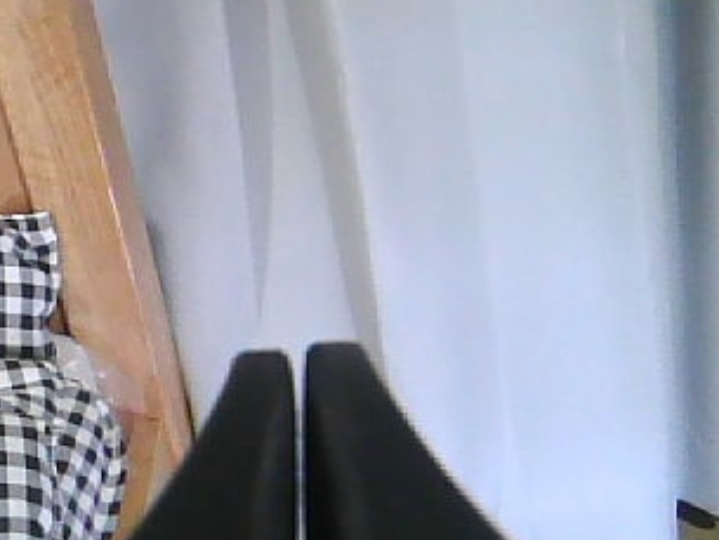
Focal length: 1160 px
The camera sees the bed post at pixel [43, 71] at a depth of 75.6 centimeters.
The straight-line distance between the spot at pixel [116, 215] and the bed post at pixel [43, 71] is 12.2 centimeters.
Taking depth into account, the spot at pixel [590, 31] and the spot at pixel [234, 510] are 81.4 centimeters apart.
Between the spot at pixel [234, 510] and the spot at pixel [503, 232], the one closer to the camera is the spot at pixel [234, 510].
